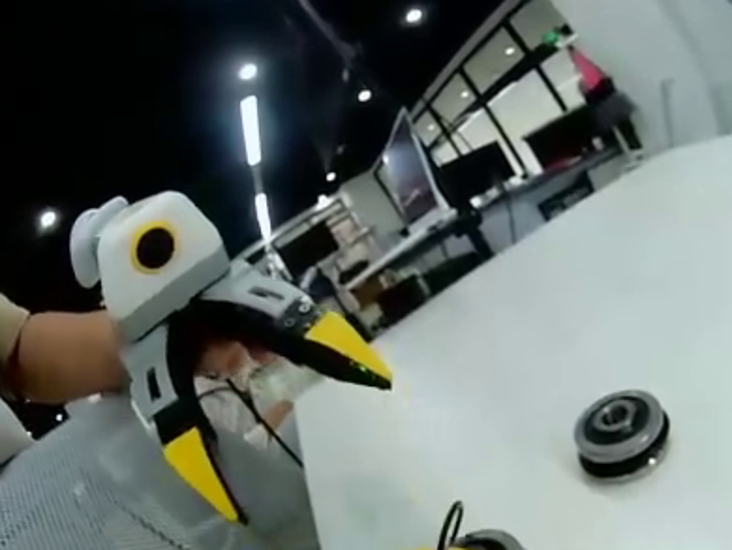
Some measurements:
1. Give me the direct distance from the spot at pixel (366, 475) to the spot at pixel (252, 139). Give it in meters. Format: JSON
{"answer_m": 3.428}
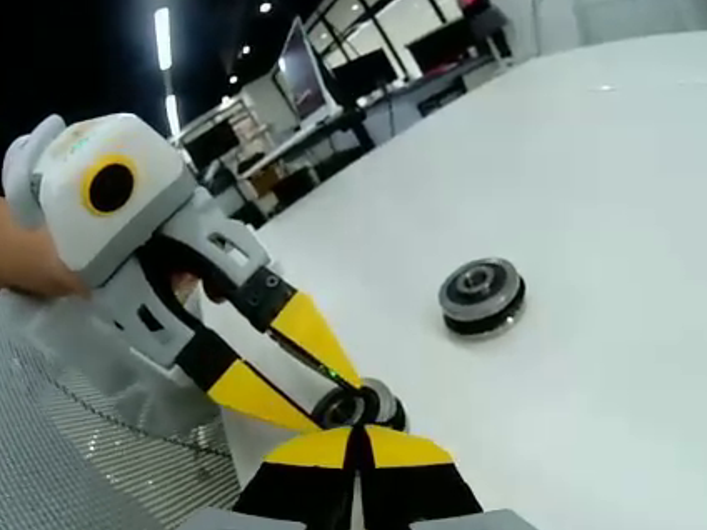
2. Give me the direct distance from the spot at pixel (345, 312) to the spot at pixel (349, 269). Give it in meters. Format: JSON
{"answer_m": 0.064}
